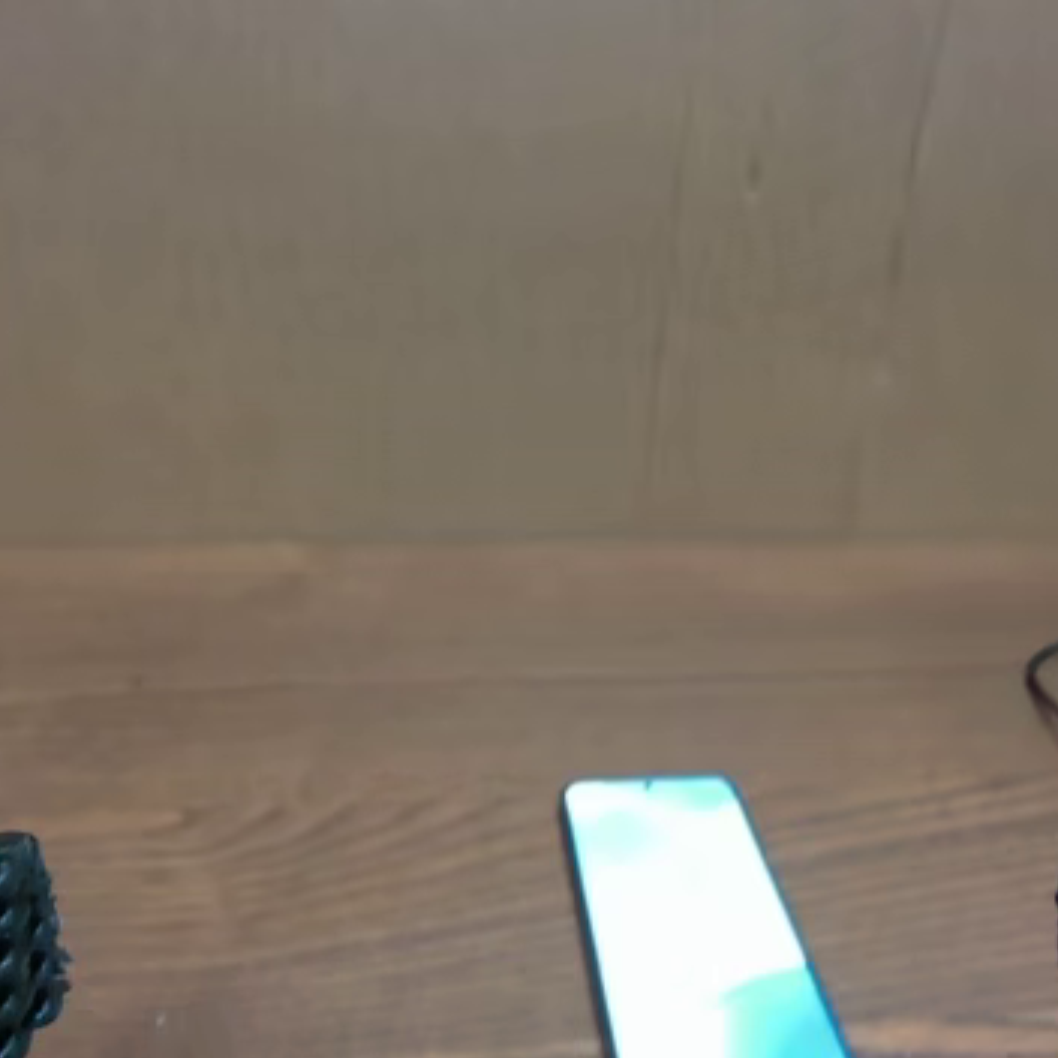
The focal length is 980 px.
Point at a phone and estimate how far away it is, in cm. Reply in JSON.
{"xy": [716, 1017], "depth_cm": 31.7}
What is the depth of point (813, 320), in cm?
62.0
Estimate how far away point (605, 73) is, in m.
0.55
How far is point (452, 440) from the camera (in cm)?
62.6
